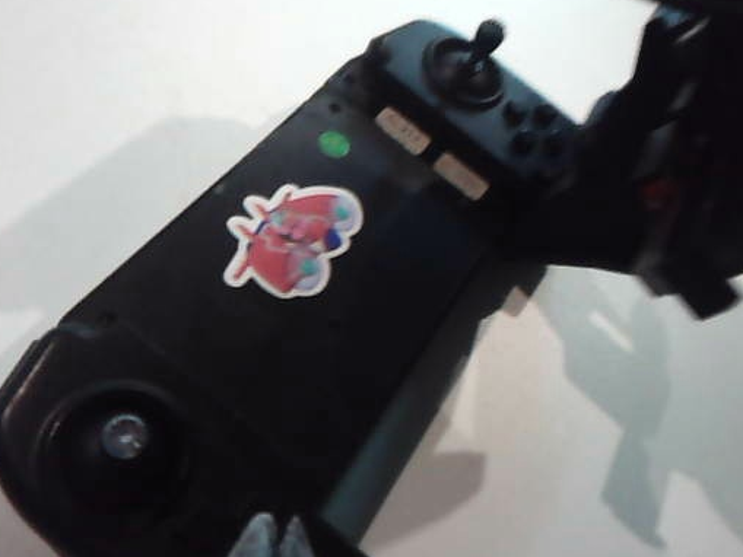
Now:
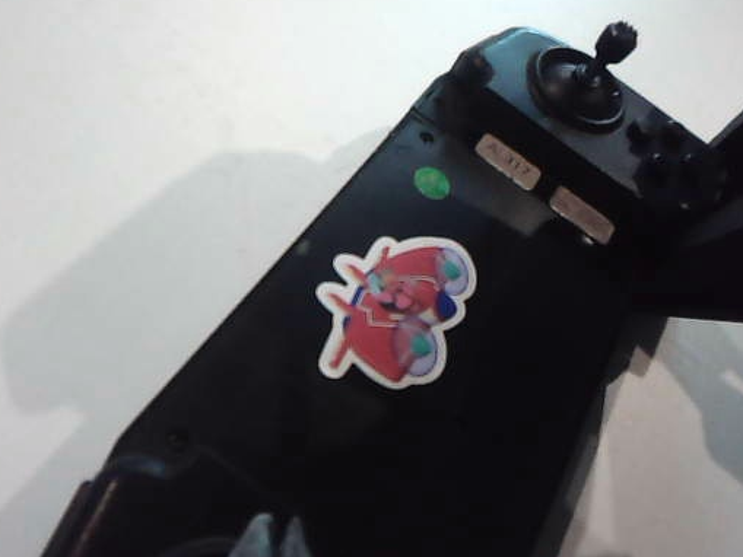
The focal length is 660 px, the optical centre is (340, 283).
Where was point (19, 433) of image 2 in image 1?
out of view
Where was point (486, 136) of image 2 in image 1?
[387, 109]
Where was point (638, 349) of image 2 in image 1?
[517, 290]
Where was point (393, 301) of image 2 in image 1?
[289, 233]
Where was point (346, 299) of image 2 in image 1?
[251, 229]
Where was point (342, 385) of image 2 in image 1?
[241, 292]
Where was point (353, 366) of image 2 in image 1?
[251, 279]
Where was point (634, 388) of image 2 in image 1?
[508, 321]
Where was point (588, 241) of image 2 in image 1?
[462, 197]
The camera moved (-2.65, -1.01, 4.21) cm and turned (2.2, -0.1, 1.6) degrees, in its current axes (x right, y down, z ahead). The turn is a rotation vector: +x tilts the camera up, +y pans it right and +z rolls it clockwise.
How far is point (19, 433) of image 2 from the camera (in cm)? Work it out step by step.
Same point in image 1: out of view, so can't triangulate
Estimated depth ~ 13.9 cm
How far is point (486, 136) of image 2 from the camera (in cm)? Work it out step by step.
Same point in image 1: (387, 109)
Lens distortion: small
With the camera's turn undone = (387, 109) rotated by (-2.2, 0.1, -1.6) degrees = (383, 135)
Disparity in x = 383 - 486 = -103 px
Pixels from centre = 383 - 340 = 43 px
Depth = (focal length * move right - pixels from centre * move ahead) / disparity = (660 * (-2.65) - 43 * 4.21) / (-103) = (-1749 - 181.03) / (-103) = -1930.03 / (-103) = 18.7 cm
